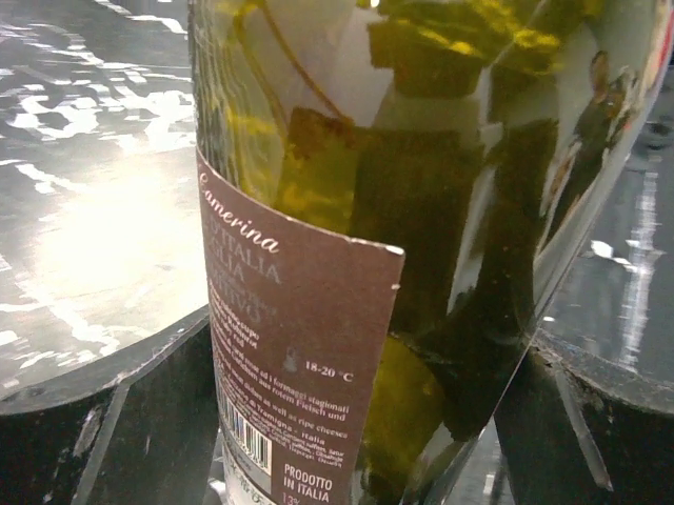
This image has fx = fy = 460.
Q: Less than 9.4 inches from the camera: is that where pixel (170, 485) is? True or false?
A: true
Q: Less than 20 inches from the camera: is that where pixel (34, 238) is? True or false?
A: true
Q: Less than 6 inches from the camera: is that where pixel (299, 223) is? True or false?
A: true
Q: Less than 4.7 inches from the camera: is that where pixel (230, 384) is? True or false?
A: true
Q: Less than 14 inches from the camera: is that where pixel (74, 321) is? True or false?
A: true
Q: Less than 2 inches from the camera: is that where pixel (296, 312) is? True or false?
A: false
